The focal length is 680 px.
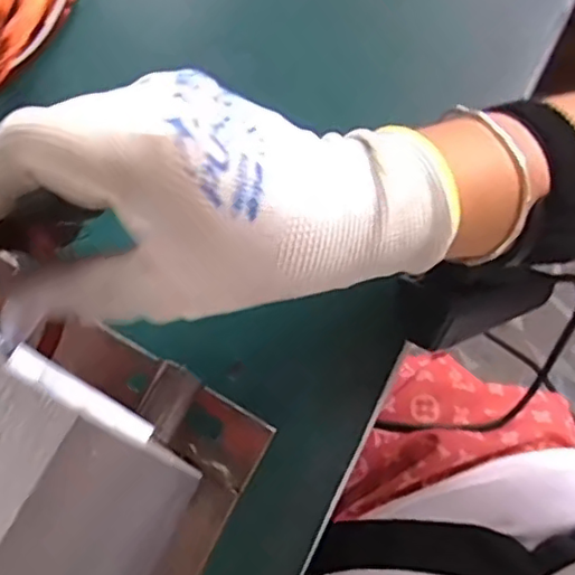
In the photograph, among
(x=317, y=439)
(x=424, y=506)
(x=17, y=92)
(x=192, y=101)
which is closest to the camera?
(x=192, y=101)

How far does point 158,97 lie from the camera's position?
0.19 metres

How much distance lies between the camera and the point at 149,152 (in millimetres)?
180

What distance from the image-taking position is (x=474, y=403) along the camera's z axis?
1.589 ft

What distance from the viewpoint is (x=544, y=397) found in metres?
0.49

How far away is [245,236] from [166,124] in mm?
40

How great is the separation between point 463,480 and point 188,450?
0.671ft

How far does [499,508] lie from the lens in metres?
0.40

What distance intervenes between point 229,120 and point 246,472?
0.16 metres

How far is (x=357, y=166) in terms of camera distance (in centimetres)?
23.4

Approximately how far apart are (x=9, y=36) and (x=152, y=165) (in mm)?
234

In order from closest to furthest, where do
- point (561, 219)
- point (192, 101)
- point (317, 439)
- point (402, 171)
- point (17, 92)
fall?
point (192, 101) < point (402, 171) < point (561, 219) < point (317, 439) < point (17, 92)

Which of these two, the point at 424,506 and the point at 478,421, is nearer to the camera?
the point at 424,506

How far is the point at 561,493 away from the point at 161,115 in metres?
0.34

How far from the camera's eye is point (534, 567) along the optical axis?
0.38 metres

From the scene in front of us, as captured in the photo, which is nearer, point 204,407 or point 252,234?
point 252,234

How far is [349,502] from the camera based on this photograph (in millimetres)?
434

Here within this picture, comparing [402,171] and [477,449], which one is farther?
[477,449]

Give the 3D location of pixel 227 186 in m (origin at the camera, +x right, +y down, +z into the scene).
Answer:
(-0.017, -0.029, 0.194)

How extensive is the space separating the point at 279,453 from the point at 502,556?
0.14 m

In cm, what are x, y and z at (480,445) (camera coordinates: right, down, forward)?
(11.7, 9.7, 44.5)

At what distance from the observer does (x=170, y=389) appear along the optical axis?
0.912ft

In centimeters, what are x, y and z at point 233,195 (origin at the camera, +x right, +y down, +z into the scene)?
(-1.6, -2.7, 19.6)
